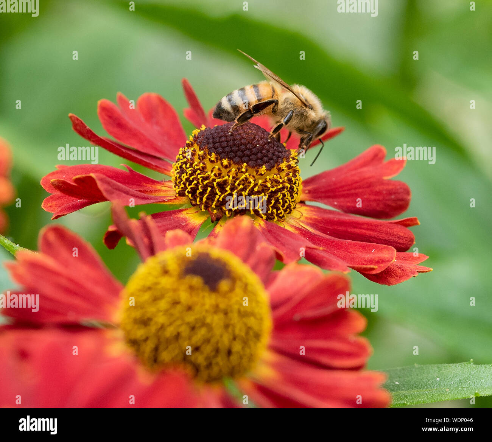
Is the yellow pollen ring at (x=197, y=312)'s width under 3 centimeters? yes
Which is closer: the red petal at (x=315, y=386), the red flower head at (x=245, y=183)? red petal
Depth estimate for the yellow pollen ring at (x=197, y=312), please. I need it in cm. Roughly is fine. 9
